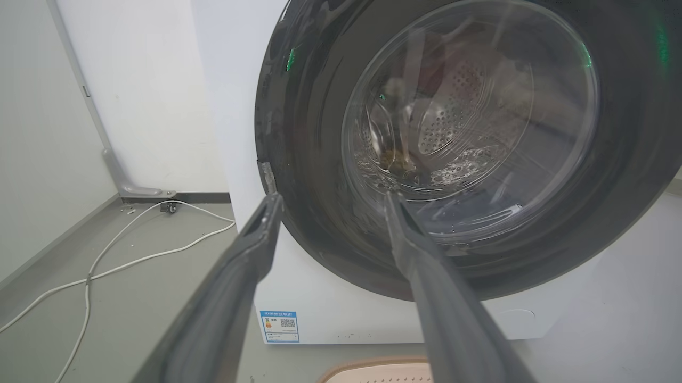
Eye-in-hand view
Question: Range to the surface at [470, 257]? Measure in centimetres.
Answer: 39.6 cm.

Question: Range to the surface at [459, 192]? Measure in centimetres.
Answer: 42.9 cm.

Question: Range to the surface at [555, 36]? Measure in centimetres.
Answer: 27.0 cm.

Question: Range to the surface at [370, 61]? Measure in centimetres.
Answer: 29.1 cm.

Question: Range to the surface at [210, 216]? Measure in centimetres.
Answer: 111.3 cm.

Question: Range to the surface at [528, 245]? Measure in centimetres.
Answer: 37.7 cm.

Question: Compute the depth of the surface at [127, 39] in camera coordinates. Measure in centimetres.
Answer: 81.5 cm.

